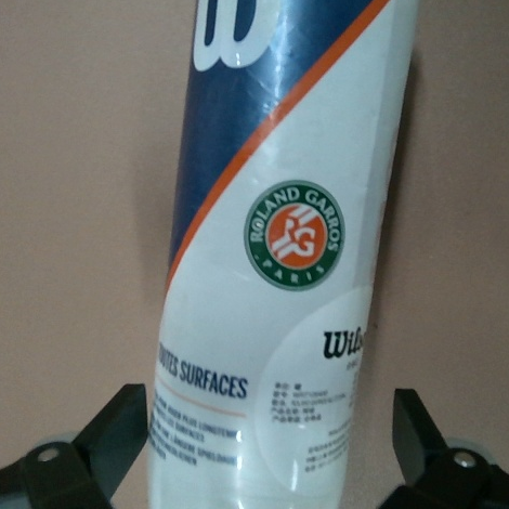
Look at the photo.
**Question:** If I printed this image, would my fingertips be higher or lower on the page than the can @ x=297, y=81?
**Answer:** lower

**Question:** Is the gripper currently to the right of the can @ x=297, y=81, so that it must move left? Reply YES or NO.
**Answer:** NO

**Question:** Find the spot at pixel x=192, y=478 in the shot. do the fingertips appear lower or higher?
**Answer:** higher

